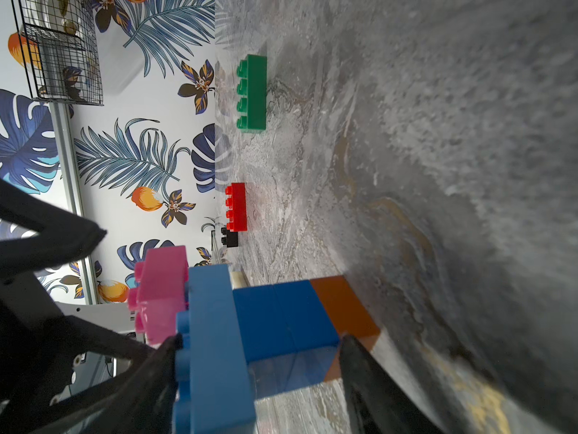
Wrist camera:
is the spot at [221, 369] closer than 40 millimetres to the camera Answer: No
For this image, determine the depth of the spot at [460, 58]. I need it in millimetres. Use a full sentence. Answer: The spot at [460, 58] lies at roughly 74 millimetres from the camera.
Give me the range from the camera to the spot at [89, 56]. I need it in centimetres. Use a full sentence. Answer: In this image, the depth of the spot at [89, 56] is roughly 50.9 centimetres.
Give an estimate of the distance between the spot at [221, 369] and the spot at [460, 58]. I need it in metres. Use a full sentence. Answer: The actual distance between the spot at [221, 369] and the spot at [460, 58] is close to 0.114 metres.
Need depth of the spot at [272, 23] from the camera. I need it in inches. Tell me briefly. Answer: The spot at [272, 23] is at a depth of 8.3 inches.
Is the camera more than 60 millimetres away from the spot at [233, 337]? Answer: Yes
